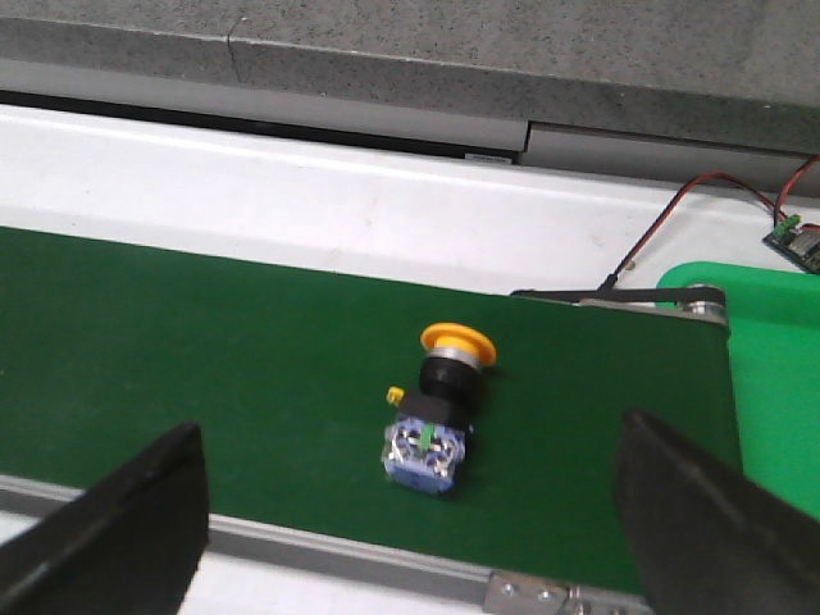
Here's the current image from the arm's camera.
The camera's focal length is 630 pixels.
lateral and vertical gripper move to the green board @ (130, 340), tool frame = 15.3 cm left, then 7.3 cm down
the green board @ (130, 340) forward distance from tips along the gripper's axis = 21.1 cm
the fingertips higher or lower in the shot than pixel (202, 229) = lower
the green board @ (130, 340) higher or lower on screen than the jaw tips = higher
